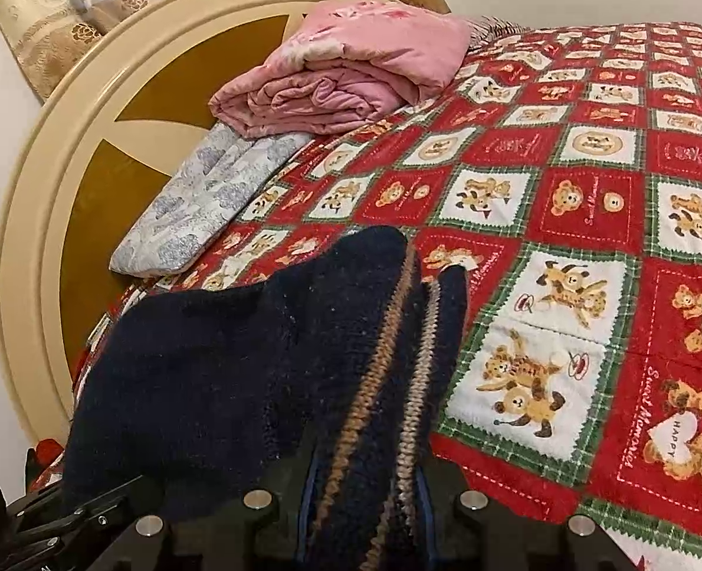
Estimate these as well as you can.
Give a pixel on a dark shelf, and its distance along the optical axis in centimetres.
dark shelf not found
At which pixel can you see a pink quilt, and how far away, in centimetres?
(352, 70), 58.4cm
What distance separates the spot at pixel (398, 562) from the spot at pixel (410, 493), in centimetres?
1.8cm
